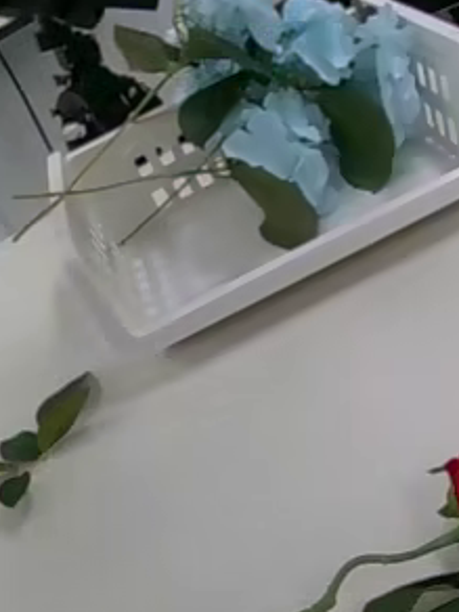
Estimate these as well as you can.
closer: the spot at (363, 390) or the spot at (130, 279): The spot at (363, 390)
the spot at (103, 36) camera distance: 2.295 m
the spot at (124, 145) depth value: 0.845 m
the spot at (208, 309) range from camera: 0.654 m
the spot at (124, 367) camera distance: 0.707 m
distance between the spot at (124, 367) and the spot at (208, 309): 0.103 m
